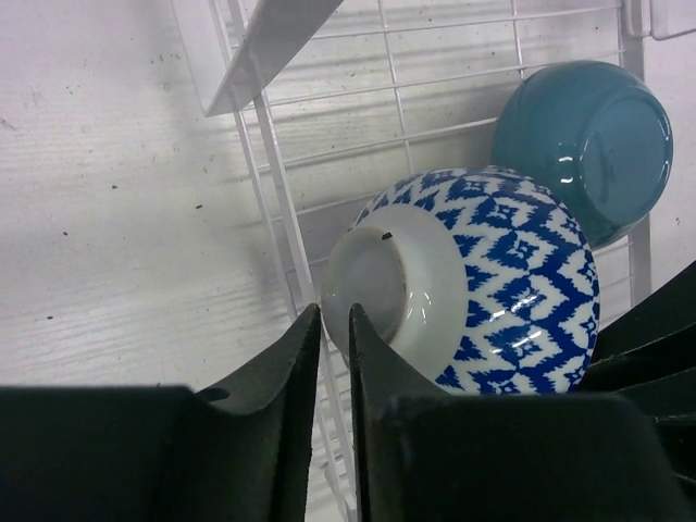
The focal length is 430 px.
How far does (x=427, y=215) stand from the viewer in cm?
14.5

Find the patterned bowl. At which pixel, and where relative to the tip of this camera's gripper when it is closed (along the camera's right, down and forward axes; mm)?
(511,283), offset (57, -19, -16)

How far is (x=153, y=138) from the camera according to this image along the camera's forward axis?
21.7 cm

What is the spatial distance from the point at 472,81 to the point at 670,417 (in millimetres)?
233

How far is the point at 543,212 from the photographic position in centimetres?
14.3

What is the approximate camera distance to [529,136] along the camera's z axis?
0.729ft

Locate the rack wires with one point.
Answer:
[273,185]

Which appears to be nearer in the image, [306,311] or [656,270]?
[306,311]

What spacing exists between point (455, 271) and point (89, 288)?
0.619 ft

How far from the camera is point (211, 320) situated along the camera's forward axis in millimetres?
243

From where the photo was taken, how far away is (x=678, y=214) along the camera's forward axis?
0.388 metres

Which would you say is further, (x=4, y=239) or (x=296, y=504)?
(x=4, y=239)

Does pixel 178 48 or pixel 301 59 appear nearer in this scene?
pixel 178 48

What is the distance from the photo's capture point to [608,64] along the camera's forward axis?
228 mm

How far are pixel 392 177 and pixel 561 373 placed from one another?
17.0 cm

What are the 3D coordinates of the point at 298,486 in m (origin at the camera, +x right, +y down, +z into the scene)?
(-0.012, 0.047, 0.089)

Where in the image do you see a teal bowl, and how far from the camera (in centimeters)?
(587, 143), 21.6 centimeters

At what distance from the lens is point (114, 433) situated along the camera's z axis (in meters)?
0.031

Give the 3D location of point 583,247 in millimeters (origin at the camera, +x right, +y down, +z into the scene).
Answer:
(78, -6, 143)

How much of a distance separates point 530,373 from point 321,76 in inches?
7.75
